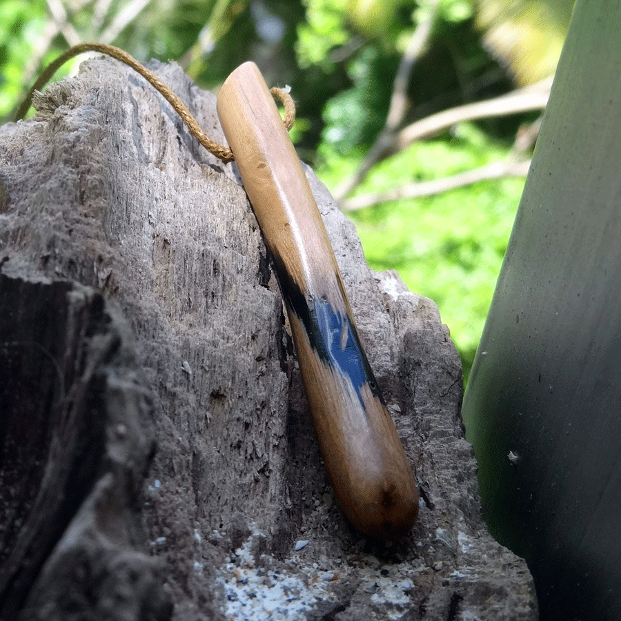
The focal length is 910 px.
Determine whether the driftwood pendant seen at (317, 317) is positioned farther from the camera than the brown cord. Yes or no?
No.

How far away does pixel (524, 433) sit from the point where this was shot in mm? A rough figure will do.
123

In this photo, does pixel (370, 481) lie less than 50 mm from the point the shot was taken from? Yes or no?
No.

